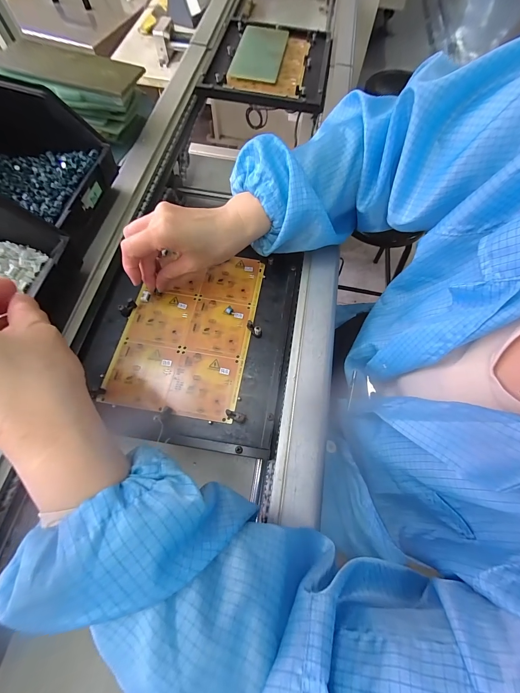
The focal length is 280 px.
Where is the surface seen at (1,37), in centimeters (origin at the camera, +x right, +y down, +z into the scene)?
(-38.9, -46.8, 44.9)

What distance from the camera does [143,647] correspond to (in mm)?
135

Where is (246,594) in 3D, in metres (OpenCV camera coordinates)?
(-0.007, 0.141, 0.157)

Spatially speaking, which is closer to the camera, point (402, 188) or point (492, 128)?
point (492, 128)

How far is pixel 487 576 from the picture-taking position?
13.9 centimetres

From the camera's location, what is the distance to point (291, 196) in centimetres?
28.1

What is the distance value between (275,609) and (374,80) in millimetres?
1619

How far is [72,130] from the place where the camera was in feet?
1.163

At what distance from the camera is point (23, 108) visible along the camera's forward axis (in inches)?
13.62

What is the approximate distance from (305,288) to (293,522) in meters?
0.253

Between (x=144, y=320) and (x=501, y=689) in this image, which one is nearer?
(x=501, y=689)

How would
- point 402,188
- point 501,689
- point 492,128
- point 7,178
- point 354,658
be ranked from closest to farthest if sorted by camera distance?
point 501,689 → point 354,658 → point 492,128 → point 402,188 → point 7,178

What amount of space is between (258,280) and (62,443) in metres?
0.269

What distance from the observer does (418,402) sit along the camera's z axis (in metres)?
0.222

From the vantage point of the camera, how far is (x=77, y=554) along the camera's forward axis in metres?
0.125

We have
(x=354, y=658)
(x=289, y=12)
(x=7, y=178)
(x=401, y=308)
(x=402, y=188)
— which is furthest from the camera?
(x=289, y=12)

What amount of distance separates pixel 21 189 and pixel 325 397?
1.464 feet

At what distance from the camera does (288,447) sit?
0.273 metres

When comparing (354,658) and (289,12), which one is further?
(289,12)

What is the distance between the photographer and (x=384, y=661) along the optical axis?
139mm

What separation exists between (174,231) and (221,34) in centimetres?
65.0

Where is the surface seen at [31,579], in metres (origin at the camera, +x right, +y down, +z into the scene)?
(-0.097, 0.101, 0.124)

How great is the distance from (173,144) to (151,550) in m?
0.560
